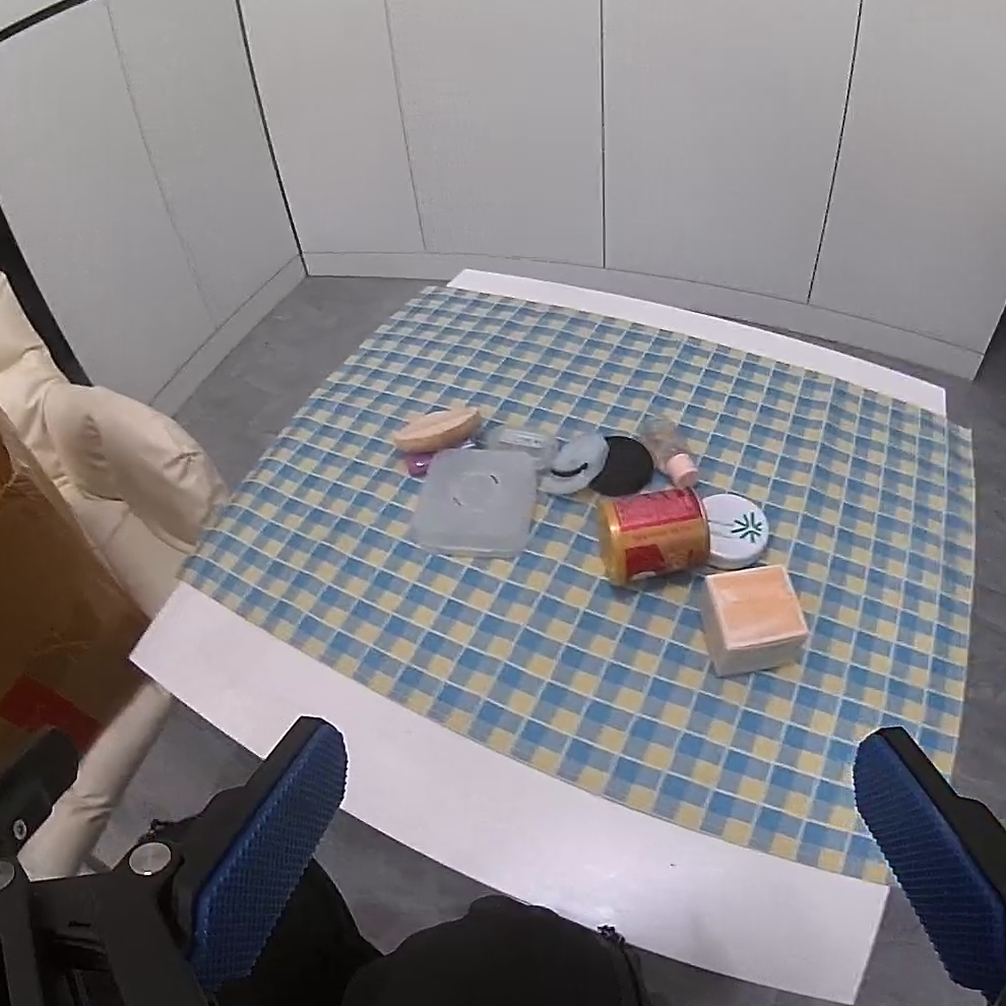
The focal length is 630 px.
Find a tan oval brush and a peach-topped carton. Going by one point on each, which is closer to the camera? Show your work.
Tan oval brush: at (439, 430), depth ≈ 45.8 cm
Peach-topped carton: at (752, 618), depth ≈ 35.4 cm
Depths: 35.4 < 45.8
Closer: peach-topped carton
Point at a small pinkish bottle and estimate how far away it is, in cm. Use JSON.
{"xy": [673, 453], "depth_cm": 46.9}
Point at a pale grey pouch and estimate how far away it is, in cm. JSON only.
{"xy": [576, 463], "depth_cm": 45.5}
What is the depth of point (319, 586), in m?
0.42
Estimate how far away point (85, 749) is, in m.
0.38
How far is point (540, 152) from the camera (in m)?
1.14
